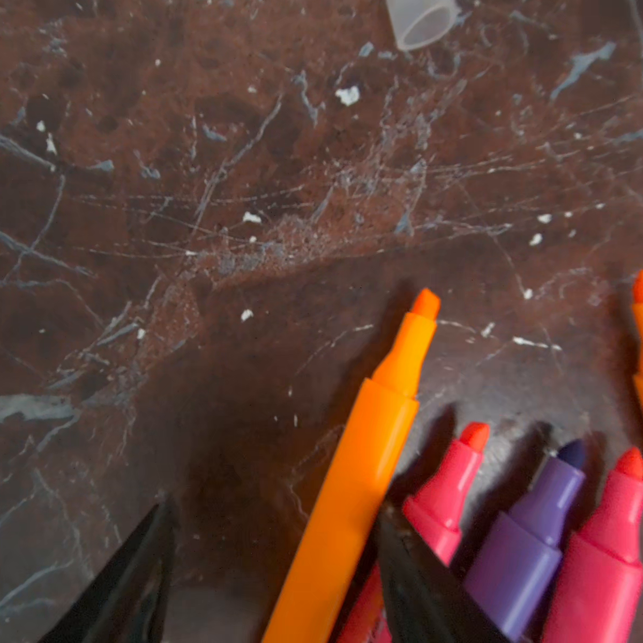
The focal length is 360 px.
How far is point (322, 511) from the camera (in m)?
0.098
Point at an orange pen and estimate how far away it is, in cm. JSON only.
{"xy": [357, 480], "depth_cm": 9.5}
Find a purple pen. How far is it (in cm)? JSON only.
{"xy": [510, 574], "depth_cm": 9.4}
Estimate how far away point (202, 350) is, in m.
0.104
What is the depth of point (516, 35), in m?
0.101
